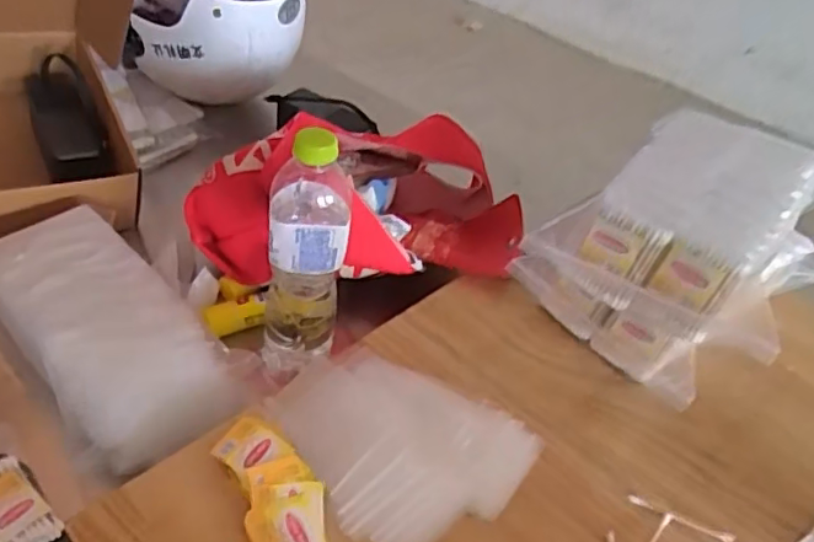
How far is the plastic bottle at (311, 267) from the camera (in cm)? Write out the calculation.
Edge pixels: (306, 126), (295, 372)
True span ~ 20.8 cm
Apparent span = sqrt((306 - 295)**2 + (372 - 126)**2) = 246 px
Focal length ~ 700 px
Depth = focal length * true span / apparent span = 700 * 20.8 / 246 = 59.2 cm
